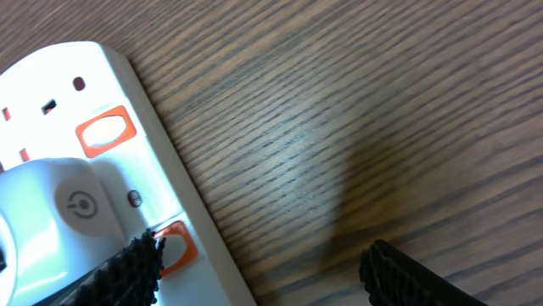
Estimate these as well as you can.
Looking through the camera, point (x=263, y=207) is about 12.0 centimetres away.
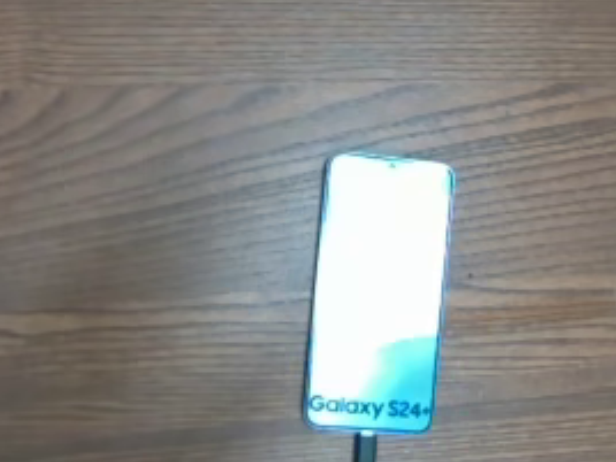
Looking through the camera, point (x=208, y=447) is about 41.8 centimetres away.
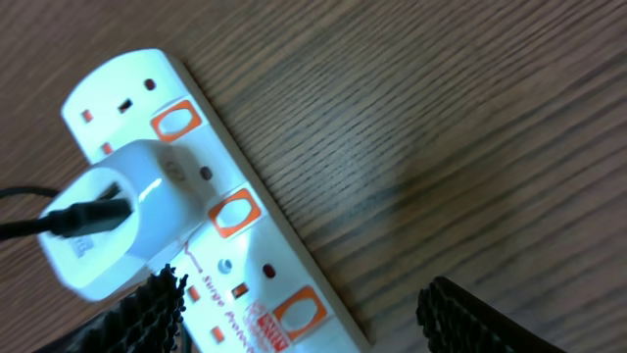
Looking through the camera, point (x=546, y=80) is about 14.6 centimetres away.
